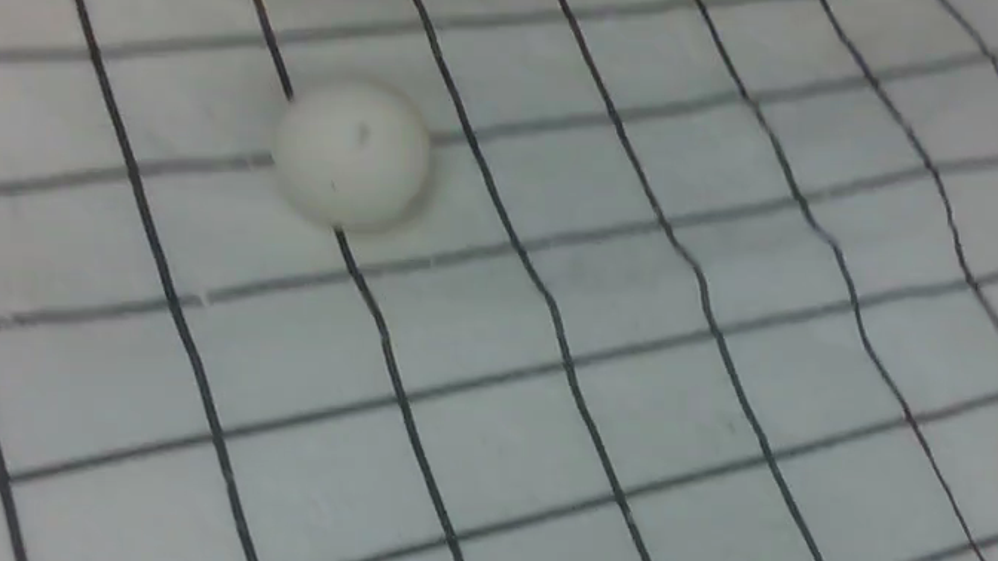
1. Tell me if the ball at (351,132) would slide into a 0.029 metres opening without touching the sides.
Nope
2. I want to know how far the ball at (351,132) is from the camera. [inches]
13.0 inches
